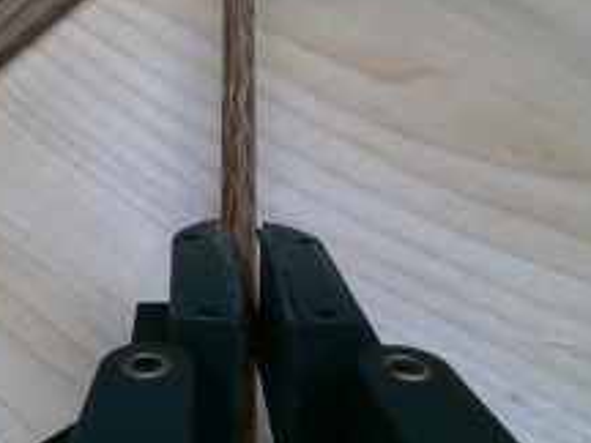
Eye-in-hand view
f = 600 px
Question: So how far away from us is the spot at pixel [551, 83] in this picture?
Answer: 174 mm

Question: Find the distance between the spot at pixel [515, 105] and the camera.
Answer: 168 mm

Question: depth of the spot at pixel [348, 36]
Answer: 172 mm

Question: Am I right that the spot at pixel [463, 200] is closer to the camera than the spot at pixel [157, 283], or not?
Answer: nope

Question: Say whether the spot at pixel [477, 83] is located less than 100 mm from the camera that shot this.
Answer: nope

